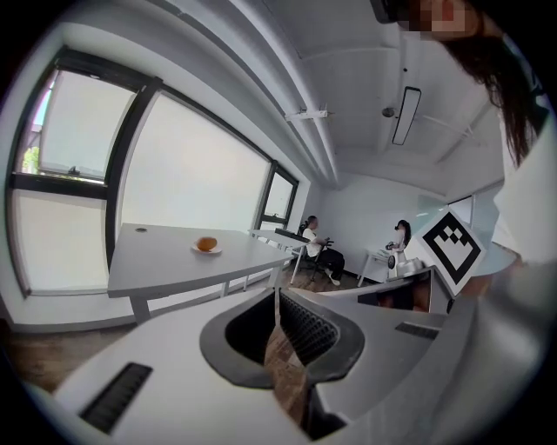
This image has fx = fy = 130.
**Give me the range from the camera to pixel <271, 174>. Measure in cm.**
189.0 cm

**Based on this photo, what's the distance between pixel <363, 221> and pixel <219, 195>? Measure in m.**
3.063 m

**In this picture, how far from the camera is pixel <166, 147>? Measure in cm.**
78.8 cm

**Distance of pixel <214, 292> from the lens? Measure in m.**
1.195 m

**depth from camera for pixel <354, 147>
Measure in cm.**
297.6 cm

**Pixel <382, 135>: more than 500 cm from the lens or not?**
no

